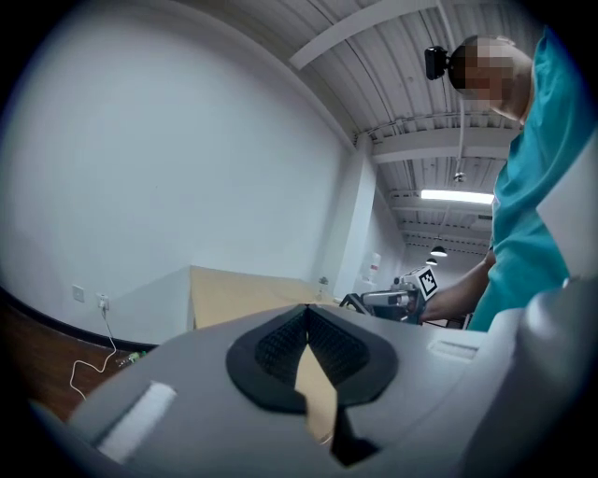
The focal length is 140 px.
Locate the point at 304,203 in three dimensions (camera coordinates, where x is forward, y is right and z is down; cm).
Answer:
(124.1, 3.1, -31.3)

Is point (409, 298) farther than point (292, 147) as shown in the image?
No

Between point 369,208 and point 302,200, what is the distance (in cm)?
96.2

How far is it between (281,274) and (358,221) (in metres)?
0.998

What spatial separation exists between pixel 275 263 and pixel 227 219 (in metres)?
0.500

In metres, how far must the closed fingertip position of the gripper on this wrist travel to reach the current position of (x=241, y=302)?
0.499

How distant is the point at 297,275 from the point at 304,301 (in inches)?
22.67

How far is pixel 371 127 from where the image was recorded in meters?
1.439

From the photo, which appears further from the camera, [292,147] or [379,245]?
[379,245]

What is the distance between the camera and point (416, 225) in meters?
3.595

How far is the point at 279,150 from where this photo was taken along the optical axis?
1006 mm

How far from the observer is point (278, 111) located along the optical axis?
3.061 ft

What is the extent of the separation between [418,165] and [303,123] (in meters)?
1.945

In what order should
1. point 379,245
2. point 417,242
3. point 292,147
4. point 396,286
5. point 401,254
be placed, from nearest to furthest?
1. point 396,286
2. point 292,147
3. point 379,245
4. point 417,242
5. point 401,254

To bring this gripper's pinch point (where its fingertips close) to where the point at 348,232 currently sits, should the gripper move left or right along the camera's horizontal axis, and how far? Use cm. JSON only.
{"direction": "right", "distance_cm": 48.6}

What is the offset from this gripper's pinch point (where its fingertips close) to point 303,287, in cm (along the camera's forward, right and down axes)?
(93.1, 1.2, 32.3)

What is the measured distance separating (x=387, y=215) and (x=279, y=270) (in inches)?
114.81

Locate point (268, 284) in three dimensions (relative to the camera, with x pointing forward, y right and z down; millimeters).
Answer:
(863, -204, 297)

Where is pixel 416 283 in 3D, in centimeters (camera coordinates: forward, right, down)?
(28.3, 28.5, 11.3)

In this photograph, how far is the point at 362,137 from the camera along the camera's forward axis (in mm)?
1565

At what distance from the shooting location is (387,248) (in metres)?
3.136

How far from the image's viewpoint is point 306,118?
44.42 inches

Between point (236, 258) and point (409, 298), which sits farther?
point (236, 258)

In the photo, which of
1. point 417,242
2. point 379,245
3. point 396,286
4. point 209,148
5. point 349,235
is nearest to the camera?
point 396,286

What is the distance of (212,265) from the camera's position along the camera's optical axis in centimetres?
78.9

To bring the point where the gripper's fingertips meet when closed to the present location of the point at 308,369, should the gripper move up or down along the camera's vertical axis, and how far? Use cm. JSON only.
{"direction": "down", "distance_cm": 24.9}

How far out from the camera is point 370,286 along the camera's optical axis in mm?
1663
